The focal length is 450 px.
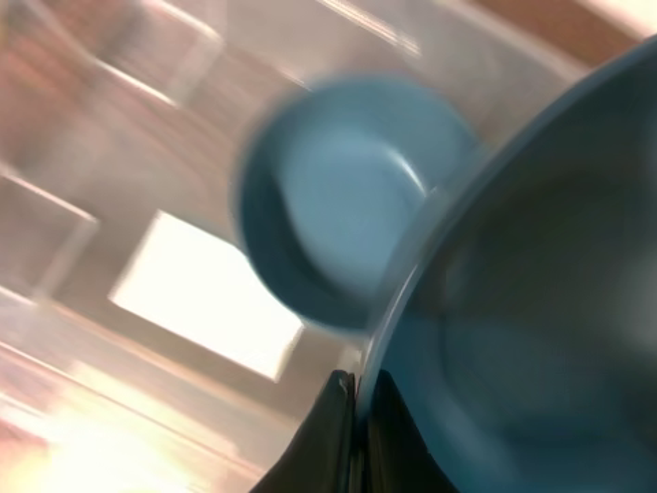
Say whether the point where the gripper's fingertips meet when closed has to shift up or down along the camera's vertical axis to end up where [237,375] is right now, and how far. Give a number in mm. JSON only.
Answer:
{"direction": "down", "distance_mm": 56}

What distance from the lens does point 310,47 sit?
14.31 inches

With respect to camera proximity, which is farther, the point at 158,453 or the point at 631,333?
the point at 158,453

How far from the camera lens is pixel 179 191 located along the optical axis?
1.088 feet

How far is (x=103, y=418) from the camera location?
0.990ft

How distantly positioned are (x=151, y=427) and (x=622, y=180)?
306 mm

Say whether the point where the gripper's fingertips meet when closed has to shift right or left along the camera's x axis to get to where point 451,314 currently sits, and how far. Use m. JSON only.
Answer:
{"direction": "right", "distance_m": 0.030}

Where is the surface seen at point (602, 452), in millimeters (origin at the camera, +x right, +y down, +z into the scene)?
(91, 68, 140)

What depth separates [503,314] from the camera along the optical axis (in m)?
0.129

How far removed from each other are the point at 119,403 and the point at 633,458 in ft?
0.960

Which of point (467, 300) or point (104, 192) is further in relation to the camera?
point (104, 192)

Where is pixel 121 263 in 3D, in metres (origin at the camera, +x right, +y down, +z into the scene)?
(-0.145, 0.012, 0.319)

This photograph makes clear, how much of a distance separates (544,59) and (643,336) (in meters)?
0.334

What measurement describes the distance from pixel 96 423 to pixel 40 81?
247 mm

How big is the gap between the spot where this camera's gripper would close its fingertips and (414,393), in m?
0.033

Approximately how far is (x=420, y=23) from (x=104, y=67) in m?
0.258

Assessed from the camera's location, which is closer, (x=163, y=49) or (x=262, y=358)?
(x=262, y=358)

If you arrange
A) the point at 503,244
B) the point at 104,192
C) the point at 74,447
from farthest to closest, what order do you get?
the point at 104,192
the point at 74,447
the point at 503,244

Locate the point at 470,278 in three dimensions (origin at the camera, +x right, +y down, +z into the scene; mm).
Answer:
(40, 9, 123)

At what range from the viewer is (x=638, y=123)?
0.373 feet

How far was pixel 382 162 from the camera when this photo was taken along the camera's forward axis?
344mm

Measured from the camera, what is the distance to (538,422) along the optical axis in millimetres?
137

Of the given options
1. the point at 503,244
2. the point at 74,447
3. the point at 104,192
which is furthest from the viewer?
the point at 104,192

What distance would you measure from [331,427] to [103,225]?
11.83 inches

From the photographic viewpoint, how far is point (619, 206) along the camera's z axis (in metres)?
0.127

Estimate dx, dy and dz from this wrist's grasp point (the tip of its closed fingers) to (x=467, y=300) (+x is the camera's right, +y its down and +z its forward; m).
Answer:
(0.034, -0.019, 0.030)

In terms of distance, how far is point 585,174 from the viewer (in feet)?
0.395
